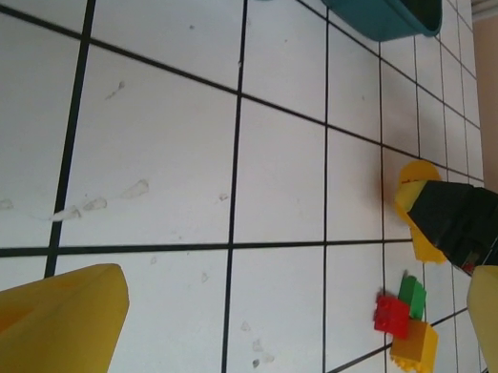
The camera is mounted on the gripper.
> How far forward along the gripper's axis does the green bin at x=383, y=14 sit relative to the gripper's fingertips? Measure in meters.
Around 0.28 m to go.
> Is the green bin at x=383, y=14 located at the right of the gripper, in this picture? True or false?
true
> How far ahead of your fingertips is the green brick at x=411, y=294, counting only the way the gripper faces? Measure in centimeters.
It's 21 cm.
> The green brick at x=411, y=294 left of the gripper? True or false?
false
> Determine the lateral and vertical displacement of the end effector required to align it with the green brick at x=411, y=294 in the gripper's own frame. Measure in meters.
It's 0.12 m to the right and 0.24 m down.
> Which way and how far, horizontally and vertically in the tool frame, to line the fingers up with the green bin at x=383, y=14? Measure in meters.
The sideways and vertical offset from the gripper's axis to the green bin at x=383, y=14 is 0.08 m to the right and 0.03 m up.
